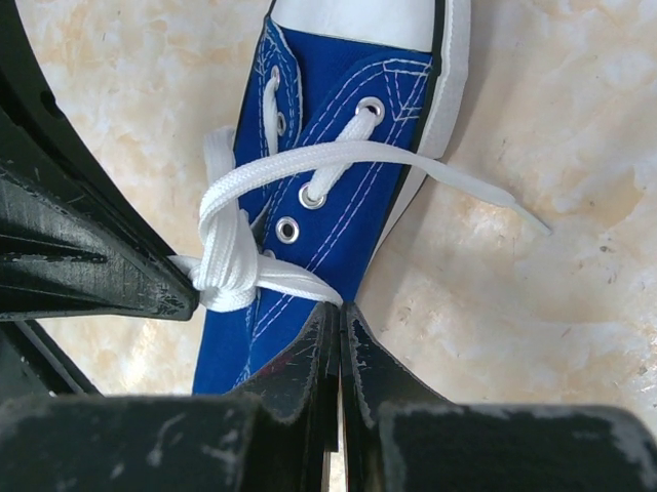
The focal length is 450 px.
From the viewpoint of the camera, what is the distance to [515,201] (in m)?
0.167

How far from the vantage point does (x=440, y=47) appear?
0.145 meters

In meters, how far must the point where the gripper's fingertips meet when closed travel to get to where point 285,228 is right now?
0.035

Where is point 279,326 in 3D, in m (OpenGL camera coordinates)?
(-0.019, -0.031, -0.174)

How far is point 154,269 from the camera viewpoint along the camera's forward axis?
0.501ft

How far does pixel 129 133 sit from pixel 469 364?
0.774 feet

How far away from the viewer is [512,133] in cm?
16.5

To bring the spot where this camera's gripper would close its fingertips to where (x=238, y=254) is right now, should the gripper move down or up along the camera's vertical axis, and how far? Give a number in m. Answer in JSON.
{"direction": "up", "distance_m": 0.019}

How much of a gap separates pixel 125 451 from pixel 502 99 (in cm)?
17.1

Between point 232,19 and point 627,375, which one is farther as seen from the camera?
point 232,19

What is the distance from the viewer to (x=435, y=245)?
0.186 m

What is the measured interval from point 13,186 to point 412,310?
0.492 ft

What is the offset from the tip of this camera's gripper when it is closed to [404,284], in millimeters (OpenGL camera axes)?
(30, 4, -46)

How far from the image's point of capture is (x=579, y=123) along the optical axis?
153 millimetres

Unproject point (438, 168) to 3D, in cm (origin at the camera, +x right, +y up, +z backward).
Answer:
(4.1, 2.8, -16.2)

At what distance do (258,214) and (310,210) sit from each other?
0.077ft

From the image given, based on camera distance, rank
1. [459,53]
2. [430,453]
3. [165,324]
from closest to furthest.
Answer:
[430,453], [459,53], [165,324]

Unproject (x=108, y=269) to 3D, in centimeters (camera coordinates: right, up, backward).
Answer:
(-7.3, -0.8, -15.1)

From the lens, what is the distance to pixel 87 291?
0.157 metres

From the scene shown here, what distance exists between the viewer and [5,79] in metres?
0.129

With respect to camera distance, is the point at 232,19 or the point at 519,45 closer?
the point at 519,45

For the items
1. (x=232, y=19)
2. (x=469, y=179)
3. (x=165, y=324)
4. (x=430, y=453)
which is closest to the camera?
(x=430, y=453)

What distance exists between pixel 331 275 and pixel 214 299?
0.043 meters

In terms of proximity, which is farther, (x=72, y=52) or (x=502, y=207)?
(x=72, y=52)

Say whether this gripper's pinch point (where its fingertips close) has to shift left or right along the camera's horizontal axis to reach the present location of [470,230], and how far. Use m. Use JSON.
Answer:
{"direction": "right", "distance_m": 0.054}

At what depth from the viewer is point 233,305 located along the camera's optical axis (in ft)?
0.528

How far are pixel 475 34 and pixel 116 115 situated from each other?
0.220 meters
